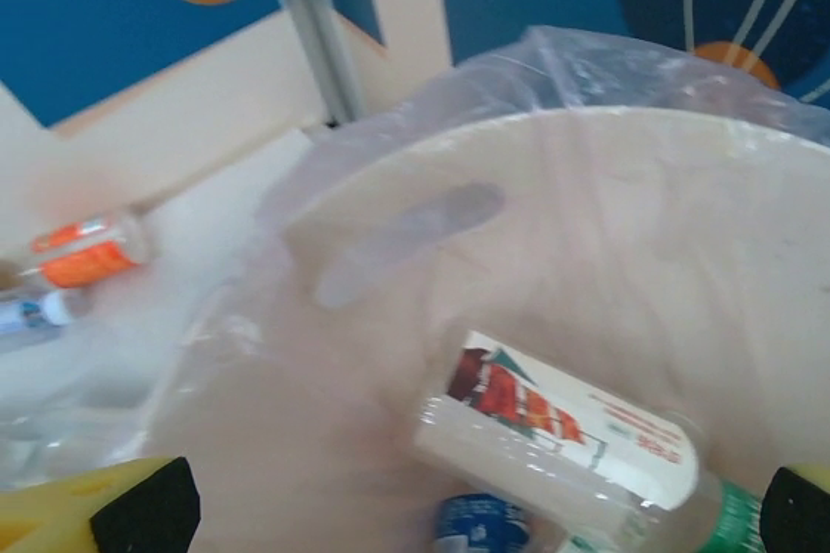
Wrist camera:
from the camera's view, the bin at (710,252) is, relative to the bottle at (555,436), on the right.
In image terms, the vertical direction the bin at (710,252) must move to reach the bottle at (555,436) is down.
